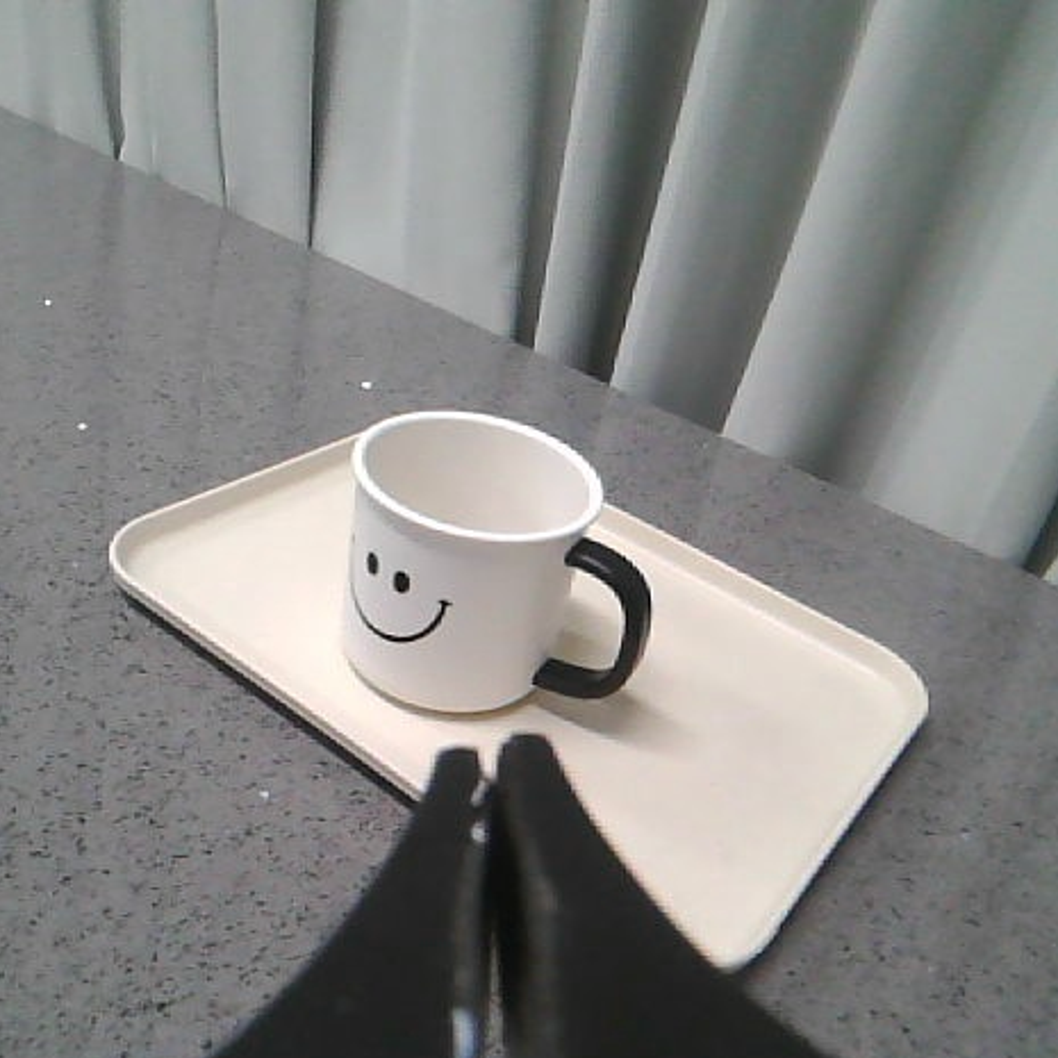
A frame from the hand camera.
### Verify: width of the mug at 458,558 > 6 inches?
no

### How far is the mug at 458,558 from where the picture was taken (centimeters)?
It's roughly 38.0 centimeters from the lens.

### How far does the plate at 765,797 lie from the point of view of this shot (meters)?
Roughly 0.422 meters.

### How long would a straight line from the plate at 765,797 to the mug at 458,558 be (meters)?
It comes to 0.152 meters.

